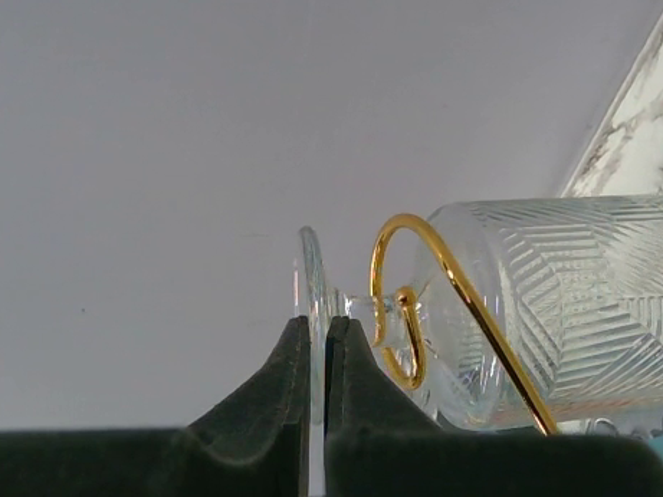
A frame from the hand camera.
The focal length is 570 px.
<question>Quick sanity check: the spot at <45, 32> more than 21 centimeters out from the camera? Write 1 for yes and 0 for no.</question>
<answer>1</answer>
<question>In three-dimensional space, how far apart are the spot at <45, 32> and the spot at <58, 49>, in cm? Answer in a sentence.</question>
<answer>The direct distance between the spot at <45, 32> and the spot at <58, 49> works out to 1.3 centimeters.</answer>
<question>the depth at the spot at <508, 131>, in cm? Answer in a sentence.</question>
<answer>The depth of the spot at <508, 131> is 53.4 centimeters.</answer>
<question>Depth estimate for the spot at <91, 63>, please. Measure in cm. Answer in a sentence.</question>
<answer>The spot at <91, 63> lies at roughly 40.9 centimeters from the camera.</answer>
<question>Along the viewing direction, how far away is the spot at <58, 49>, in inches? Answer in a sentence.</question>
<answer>The depth of the spot at <58, 49> is 15.7 inches.</answer>
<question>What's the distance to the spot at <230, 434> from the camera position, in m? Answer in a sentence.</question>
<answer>The spot at <230, 434> has a depth from the camera of 0.076 meters.</answer>
